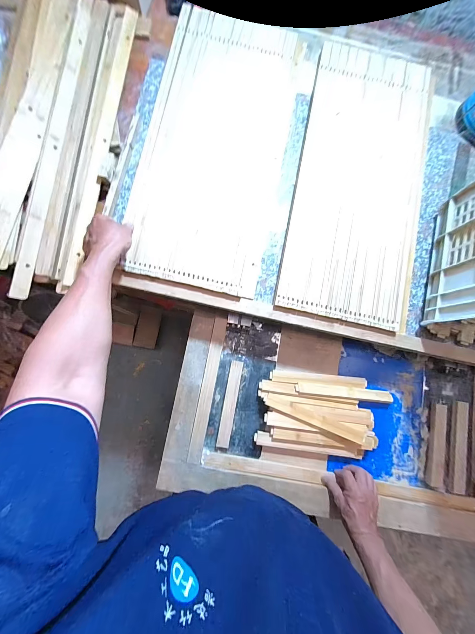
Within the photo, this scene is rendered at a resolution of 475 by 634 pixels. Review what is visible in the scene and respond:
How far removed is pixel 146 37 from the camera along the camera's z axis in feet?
2.047

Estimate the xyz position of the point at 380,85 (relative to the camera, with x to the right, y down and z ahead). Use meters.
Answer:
(0.352, -0.571, 0.597)

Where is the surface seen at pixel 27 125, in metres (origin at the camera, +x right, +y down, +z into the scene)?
(-0.459, -0.417, 0.528)

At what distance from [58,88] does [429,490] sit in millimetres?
1306

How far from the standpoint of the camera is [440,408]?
2.073 feet

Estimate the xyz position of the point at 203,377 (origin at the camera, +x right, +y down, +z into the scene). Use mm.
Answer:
(-84, 149, 597)

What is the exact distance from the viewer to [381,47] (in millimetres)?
639

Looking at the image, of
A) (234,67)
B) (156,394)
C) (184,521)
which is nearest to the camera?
(184,521)

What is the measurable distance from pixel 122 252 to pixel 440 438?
0.872m

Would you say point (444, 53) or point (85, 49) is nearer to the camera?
point (85, 49)

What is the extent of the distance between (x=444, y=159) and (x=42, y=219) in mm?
969

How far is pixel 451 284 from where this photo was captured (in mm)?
495

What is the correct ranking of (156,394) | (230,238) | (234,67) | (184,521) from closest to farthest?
1. (184,521)
2. (230,238)
3. (234,67)
4. (156,394)

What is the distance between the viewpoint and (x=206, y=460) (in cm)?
57.7

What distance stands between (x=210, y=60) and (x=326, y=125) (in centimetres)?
32.2

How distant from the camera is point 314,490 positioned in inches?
22.90

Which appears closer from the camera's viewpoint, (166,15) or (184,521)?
(184,521)

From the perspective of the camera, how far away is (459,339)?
1.813 feet

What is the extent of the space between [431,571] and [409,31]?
2331 mm

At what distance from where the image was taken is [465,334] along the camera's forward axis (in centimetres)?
54.9

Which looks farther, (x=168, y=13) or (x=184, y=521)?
(x=168, y=13)

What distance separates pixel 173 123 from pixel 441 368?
36.12 inches

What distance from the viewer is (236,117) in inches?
23.34
